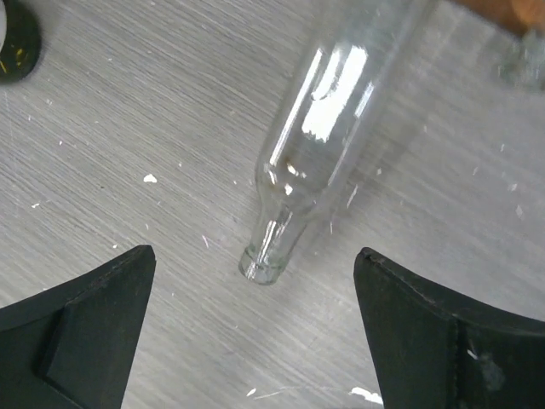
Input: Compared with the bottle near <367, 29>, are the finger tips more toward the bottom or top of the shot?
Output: bottom
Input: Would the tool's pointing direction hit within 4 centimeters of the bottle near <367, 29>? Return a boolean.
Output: false
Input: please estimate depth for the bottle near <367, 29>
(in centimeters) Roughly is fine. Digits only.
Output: 25
